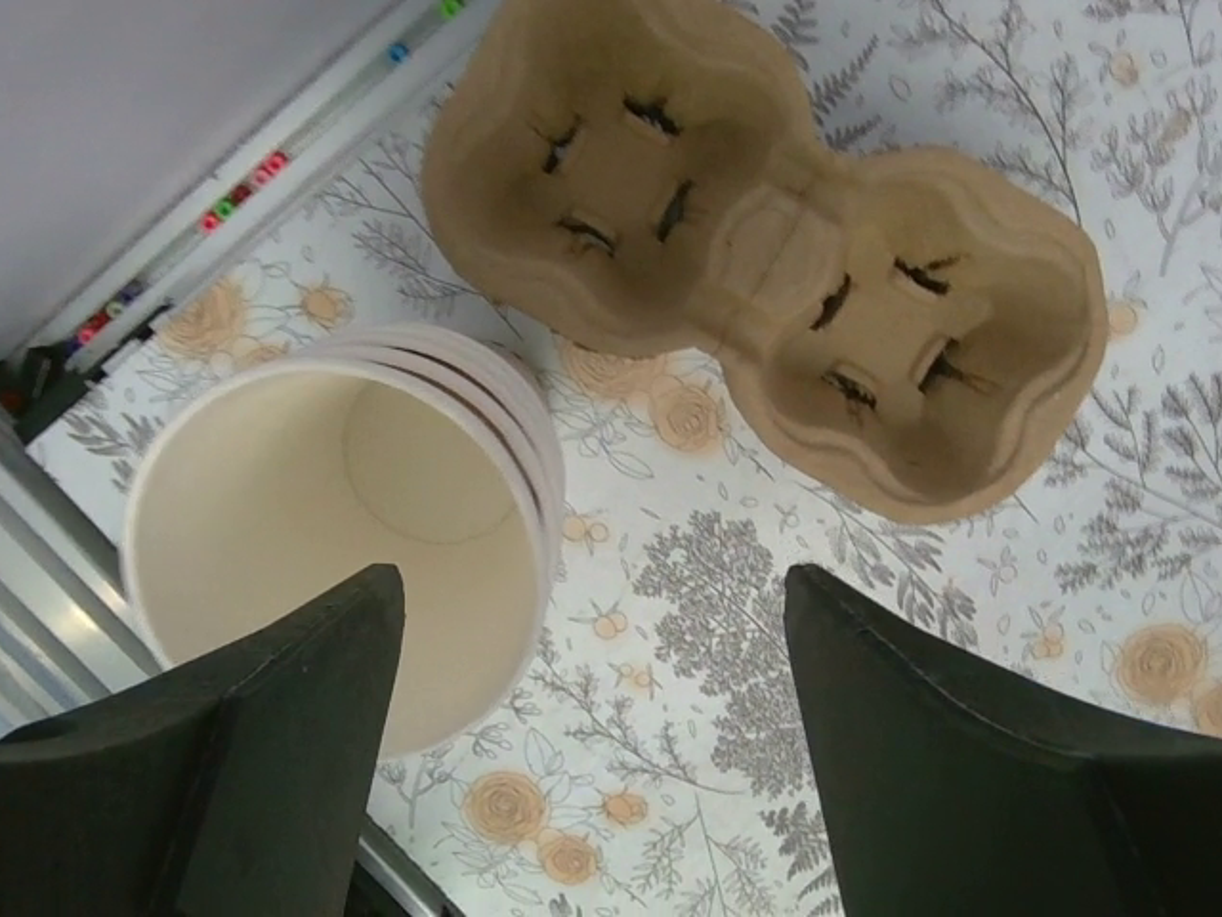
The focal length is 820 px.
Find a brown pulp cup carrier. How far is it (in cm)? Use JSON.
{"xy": [648, 209], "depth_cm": 28.3}
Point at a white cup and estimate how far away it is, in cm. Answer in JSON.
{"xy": [344, 463], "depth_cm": 25.6}
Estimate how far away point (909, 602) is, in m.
0.357
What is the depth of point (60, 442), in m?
0.345
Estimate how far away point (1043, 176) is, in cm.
31.3
